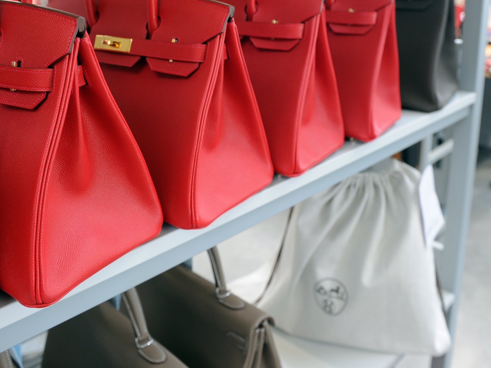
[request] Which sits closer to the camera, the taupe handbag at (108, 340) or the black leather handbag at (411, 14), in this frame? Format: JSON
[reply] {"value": "taupe handbag"}
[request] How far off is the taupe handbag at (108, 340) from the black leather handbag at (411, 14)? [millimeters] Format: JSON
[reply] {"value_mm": 734}
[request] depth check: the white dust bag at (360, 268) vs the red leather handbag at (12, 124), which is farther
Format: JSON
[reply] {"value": "white dust bag"}
